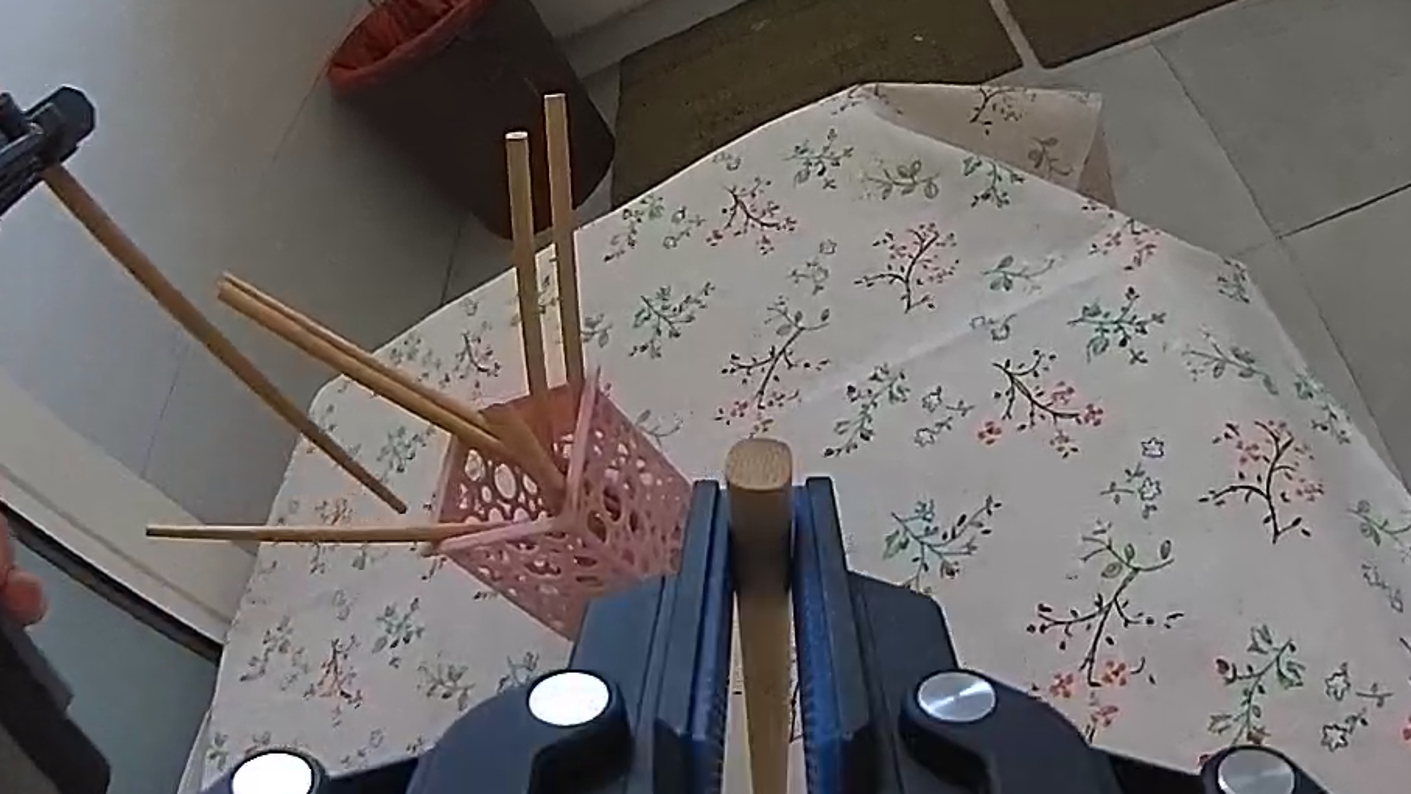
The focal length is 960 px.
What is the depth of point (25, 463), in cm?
45.2
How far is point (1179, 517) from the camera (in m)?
0.335
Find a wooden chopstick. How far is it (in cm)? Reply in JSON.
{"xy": [559, 117], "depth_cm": 35.1}
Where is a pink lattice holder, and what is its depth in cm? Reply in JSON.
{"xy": [619, 525], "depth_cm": 37.3}
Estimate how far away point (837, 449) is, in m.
0.433
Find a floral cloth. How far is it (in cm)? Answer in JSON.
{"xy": [1060, 413], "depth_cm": 39.0}
